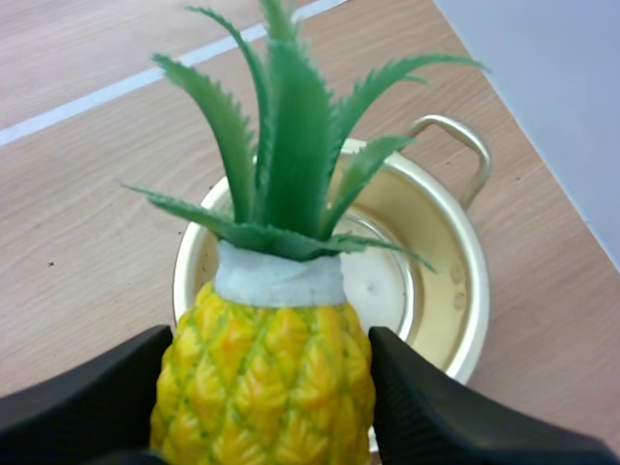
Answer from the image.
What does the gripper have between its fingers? It is holding a yellow toy pineapple with green plastic leaves.
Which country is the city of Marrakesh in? Marrakesh is in Morocco.
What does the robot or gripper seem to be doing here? It seems to be moving a toy pineapple into or out of a metal pot.
how far behind the surface at [262, 311], depth-wise, is the surface at [594, 173], in cm? 17.7 cm
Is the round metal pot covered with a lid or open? The pot is open, with no lid on it.
Depth reading at the yellow pineapple located at [265, 386], in cm? 7.8 cm
